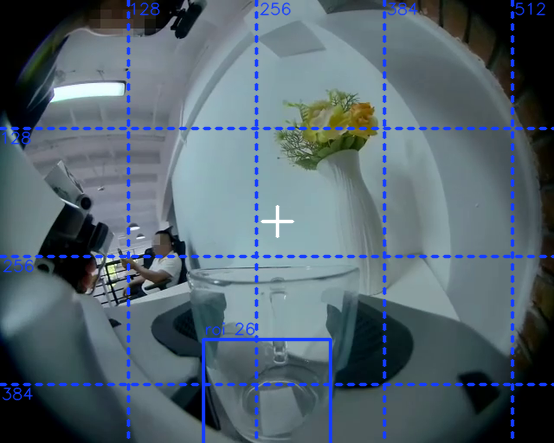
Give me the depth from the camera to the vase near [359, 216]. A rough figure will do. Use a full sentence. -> The distance from the camera to the vase near [359, 216] comes out to 173 mm.
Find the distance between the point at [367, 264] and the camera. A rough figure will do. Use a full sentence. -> The point at [367, 264] lies at roughly 169 mm from the camera.
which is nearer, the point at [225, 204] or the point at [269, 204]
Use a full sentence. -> Between the point at [225, 204] and the point at [269, 204], the one that comes first in depth is the point at [269, 204].
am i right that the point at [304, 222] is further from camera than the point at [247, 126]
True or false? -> false
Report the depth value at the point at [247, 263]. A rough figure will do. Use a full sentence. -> By my estimate, the point at [247, 263] is 616 mm from the camera.
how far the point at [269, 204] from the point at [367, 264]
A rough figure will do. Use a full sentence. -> In the real scene, the point at [269, 204] and the point at [367, 264] are separated by 371 mm, point to point.
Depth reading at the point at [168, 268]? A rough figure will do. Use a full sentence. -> The z-distance from the camera to the point at [168, 268] is 938 mm.
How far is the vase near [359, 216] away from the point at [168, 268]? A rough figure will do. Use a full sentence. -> The 3D distance between the vase near [359, 216] and the point at [168, 268] comes to 1411 mm.
